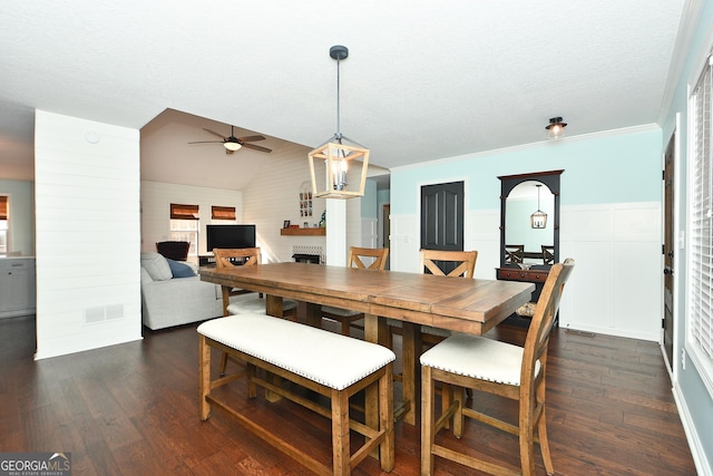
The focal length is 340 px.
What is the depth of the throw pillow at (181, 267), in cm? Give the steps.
Edge pixels: (166, 259), (196, 276)
Real size ≈ 43.9 cm
Size in pixels = √((196 − 166)² + (276 − 259)²) = 34 px
Distance = focal length × real size ÷ size in pixels = 340 × 43.9 ÷ 34 = 439.0 cm
